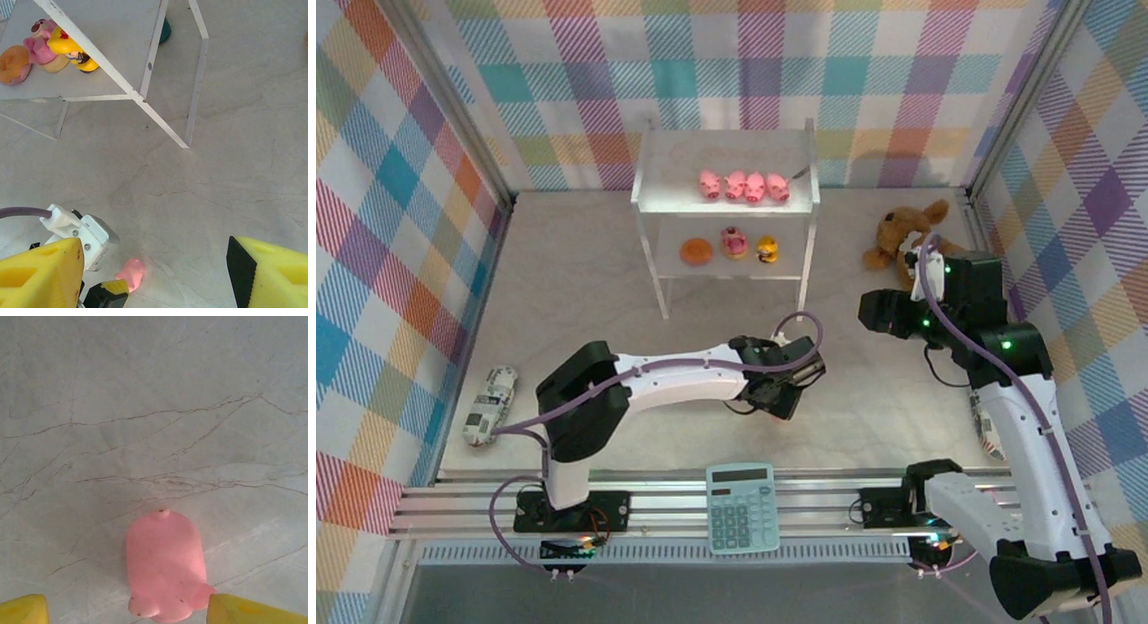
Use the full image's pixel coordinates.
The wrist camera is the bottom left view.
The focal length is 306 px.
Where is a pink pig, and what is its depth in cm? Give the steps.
Position in the image: (164, 564)
Opposite edges: (148, 514), (178, 622)
Size in the image = √((178 - 148)² + (622 - 514)²) = 112 px
Real size ≈ 4.3 cm
Distance from the camera = focal length · real size / size in the image = 306 · 4.3 / 112 = 11.7 cm
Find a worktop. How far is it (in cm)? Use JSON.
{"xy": [37, 424], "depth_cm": 12.3}
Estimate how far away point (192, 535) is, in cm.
12.1
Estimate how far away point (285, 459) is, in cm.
12.8
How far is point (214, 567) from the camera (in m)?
0.134
